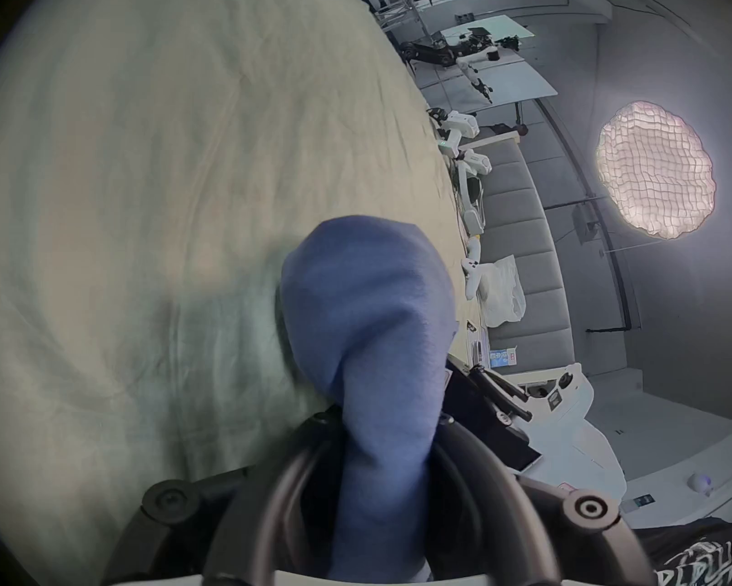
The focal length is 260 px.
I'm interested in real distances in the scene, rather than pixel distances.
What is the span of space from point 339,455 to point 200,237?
94mm

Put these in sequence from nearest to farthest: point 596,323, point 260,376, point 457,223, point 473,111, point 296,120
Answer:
point 260,376 → point 296,120 → point 457,223 → point 473,111 → point 596,323

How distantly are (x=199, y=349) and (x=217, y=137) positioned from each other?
92 mm

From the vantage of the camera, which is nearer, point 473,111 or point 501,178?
point 501,178

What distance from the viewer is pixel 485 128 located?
274.4 cm

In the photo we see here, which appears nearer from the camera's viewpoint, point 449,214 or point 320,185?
point 320,185

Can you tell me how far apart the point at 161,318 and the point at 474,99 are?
327.0 cm

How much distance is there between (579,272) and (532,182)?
4.88 metres

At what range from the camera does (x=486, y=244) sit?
1.02 metres

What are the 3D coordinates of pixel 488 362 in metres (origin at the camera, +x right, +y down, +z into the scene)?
(0.462, 0.265, 0.880)

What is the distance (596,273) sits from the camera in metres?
3.93

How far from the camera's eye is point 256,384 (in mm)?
98

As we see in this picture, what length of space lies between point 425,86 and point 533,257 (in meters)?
3.12

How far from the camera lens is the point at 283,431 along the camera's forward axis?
10.3cm

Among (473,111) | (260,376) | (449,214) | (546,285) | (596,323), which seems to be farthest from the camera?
(596,323)

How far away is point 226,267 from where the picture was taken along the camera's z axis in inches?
3.74

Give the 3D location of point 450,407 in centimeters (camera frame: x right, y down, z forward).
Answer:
(6.6, 9.2, 18.6)

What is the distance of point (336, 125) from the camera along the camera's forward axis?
191mm

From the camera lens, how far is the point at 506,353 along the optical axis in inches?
34.90

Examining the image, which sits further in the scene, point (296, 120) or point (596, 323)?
point (596, 323)

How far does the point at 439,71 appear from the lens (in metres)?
2.60

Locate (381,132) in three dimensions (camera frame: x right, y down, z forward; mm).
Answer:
(16, -203, 287)

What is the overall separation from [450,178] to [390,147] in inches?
25.98
